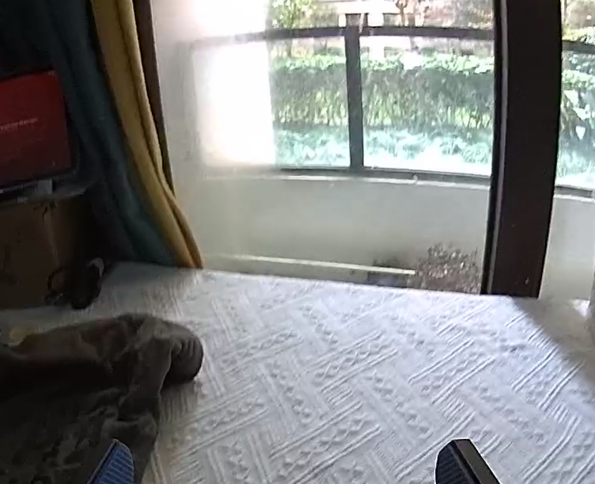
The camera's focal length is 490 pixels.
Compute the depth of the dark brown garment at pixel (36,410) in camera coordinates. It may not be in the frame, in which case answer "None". Maybe 32.4 centimeters.
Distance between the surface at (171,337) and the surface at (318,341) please Roughly 14.8 centimeters.
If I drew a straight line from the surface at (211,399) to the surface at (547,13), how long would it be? I'd say 52.0 centimeters.
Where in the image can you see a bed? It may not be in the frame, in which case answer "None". (329,451)
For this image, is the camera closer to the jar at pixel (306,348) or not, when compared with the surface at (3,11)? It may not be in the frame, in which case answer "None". None
